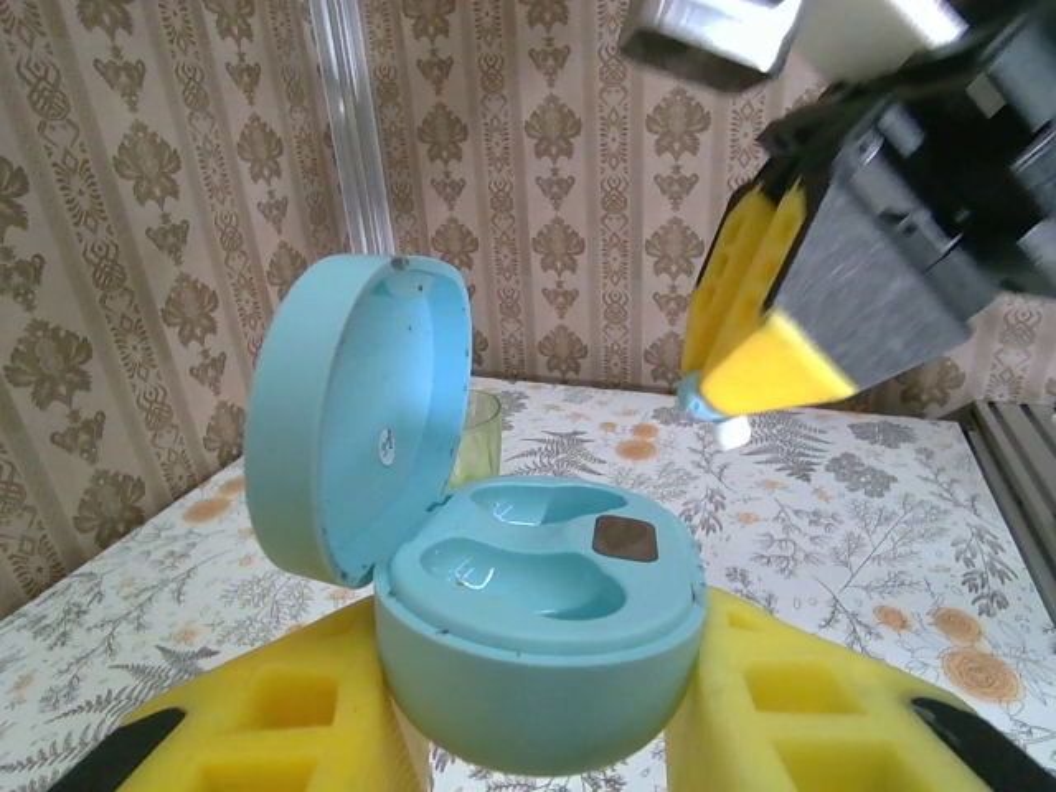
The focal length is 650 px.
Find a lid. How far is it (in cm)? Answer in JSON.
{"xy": [360, 383], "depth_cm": 8.4}
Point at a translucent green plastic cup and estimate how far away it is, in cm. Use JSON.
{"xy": [479, 457], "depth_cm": 52.6}
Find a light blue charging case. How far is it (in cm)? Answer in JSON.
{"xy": [525, 570], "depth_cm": 8.3}
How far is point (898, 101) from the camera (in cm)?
15.6
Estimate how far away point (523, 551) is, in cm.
8.4
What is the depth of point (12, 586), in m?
0.49
